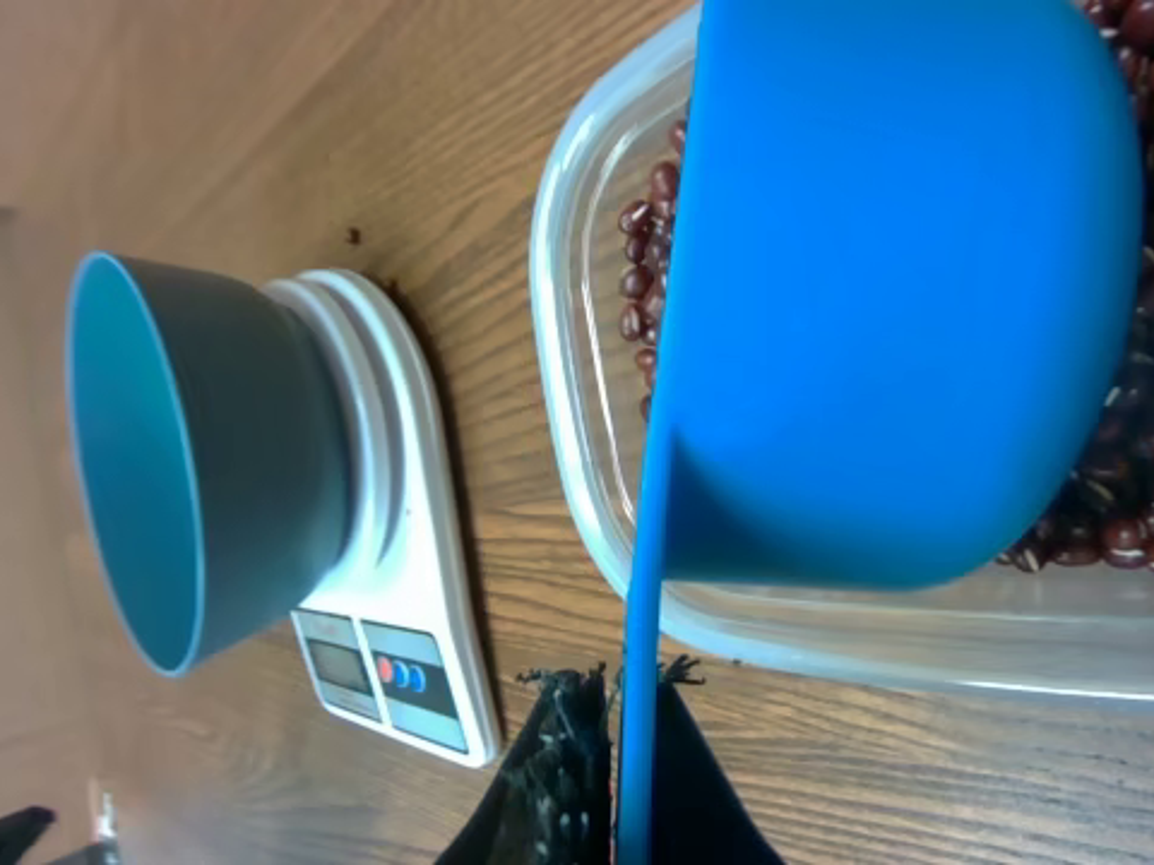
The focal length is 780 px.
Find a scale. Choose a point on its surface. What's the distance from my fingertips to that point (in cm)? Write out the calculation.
Where the fingertips would meet: at (629, 715), depth ≈ 9.5 cm
Scale: at (383, 621), depth ≈ 34.6 cm
Forward = object depth − fingertip depth = 34.6 − 9.5 = 25.1 cm
Right of the fingertips ≈ -11.0 cm
Down from the fingertips ≈ 5.1 cm
Total distance = √(forward² + right² + down²) = √(25.1² + (-11.0)² + 5.1²) = 27.9 cm
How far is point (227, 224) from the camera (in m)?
0.467
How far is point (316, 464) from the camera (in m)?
0.283
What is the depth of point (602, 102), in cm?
14.9
